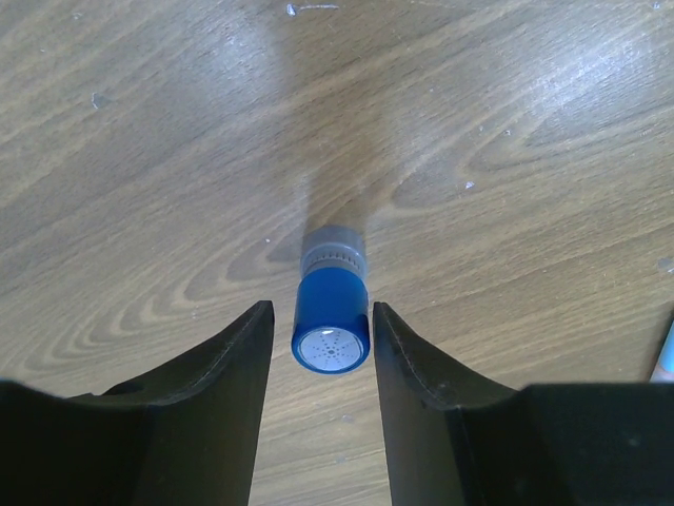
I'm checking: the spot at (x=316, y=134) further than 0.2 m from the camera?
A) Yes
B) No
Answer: B)
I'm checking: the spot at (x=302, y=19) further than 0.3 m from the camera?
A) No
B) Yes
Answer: A)
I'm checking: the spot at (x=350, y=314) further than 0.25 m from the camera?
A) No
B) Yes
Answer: A)
